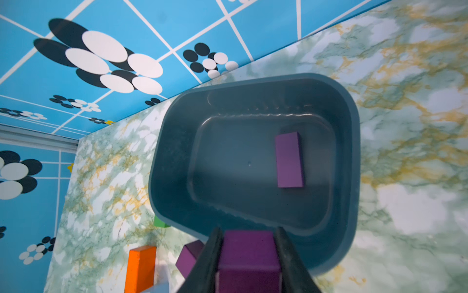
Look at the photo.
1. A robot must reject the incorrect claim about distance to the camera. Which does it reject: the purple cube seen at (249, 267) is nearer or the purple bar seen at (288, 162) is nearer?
The purple bar is nearer.
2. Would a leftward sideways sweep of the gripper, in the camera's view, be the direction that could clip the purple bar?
No.
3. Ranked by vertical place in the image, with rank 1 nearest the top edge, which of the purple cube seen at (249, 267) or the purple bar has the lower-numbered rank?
The purple bar.
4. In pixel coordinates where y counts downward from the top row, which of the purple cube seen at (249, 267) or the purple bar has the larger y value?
The purple cube.
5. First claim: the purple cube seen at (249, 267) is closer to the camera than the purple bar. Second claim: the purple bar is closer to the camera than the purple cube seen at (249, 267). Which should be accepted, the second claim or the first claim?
The first claim.
